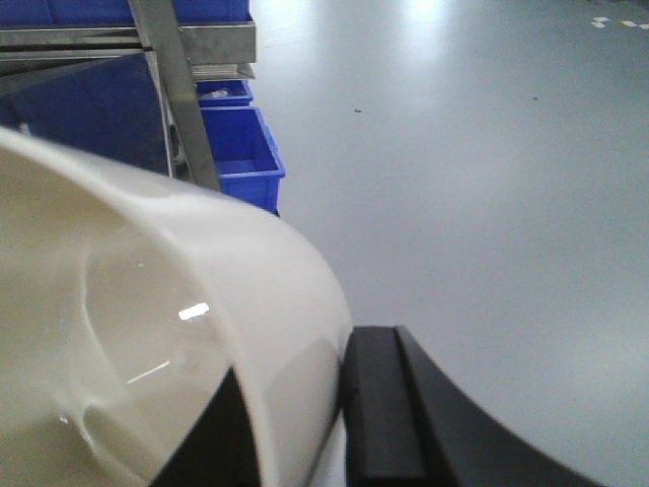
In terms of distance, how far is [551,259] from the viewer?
141.5 centimetres

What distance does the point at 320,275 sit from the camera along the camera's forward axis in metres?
0.121

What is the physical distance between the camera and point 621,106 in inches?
81.23

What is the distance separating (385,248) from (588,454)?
74.2 centimetres

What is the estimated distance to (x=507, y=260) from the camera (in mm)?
1405

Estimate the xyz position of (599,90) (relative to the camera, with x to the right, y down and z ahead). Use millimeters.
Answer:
(1244, -593, 2210)

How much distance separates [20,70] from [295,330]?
2.744 feet

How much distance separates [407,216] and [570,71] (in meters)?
1.326

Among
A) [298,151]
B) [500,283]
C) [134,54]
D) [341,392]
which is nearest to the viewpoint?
[341,392]

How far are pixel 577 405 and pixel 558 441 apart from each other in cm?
11.5

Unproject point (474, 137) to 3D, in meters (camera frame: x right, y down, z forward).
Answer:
(0.633, -0.357, 2.031)

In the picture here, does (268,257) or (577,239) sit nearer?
(268,257)

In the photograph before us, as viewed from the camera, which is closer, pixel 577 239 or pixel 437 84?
pixel 577 239

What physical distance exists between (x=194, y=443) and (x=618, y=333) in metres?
1.529

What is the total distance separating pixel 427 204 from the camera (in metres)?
1.721

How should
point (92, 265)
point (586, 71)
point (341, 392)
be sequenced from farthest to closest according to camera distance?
point (586, 71) → point (92, 265) → point (341, 392)

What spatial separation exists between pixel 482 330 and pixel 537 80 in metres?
1.450

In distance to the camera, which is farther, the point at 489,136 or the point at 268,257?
the point at 489,136

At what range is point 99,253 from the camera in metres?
0.164

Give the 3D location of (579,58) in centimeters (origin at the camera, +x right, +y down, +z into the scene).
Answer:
(129.7, -82.8, 248.5)

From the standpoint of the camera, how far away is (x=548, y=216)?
1.536 m

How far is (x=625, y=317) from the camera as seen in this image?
1372 mm

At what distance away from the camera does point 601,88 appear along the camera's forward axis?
222.0 cm
